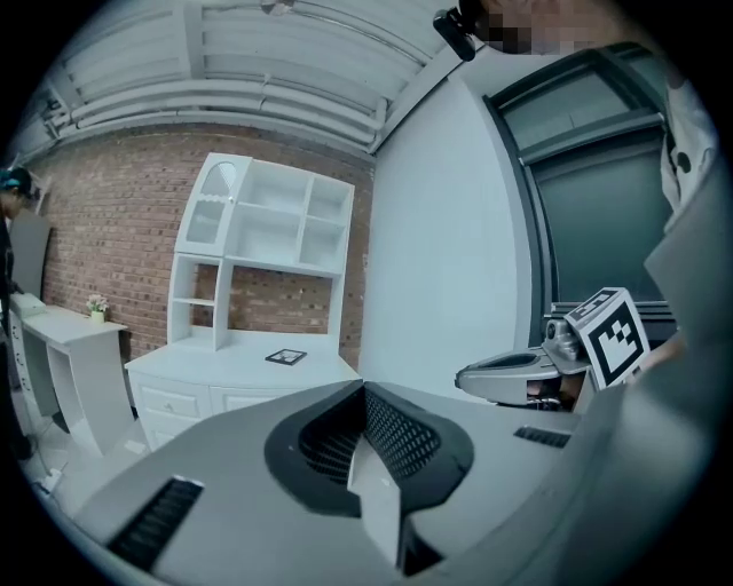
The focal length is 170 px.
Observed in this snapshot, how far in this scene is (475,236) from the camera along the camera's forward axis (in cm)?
65.2

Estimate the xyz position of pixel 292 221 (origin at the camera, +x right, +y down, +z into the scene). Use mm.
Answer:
(-486, -467, 1043)

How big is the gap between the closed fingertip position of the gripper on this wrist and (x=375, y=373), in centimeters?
123.0

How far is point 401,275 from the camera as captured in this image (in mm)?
1076

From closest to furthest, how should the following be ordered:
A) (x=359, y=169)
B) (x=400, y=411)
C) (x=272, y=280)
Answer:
(x=400, y=411) → (x=272, y=280) → (x=359, y=169)

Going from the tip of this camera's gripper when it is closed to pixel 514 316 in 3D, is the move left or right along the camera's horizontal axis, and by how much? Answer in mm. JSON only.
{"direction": "right", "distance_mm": 503}

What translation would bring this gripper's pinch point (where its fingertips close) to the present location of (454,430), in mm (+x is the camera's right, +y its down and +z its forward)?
(21, -7, -64)

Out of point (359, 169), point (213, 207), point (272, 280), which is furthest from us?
point (359, 169)

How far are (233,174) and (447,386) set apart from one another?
161.8 centimetres

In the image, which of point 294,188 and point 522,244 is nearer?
point 522,244

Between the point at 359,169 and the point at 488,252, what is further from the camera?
the point at 359,169

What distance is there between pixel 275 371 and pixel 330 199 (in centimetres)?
123.4

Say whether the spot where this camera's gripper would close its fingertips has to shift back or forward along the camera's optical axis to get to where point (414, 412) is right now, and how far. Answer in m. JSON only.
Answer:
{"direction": "back", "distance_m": 0.048}

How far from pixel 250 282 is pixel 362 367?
3.611ft

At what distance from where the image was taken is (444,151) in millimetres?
798

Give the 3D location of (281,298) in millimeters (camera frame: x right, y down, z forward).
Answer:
(-626, 43, 1194)

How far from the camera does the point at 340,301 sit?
1086 mm

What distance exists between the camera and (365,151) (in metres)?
1.418

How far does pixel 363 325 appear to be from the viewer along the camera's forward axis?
1.463 m

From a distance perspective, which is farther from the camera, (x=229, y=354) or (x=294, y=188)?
(x=294, y=188)

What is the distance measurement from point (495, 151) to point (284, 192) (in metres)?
1.320

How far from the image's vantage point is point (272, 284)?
45.83 inches

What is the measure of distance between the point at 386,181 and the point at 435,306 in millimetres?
1171

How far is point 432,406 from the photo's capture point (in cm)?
6.5

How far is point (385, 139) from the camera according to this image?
4.692ft

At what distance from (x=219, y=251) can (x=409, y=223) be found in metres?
1.122

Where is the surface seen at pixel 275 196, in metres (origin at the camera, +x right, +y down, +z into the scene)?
(-0.666, -0.703, 1.088)
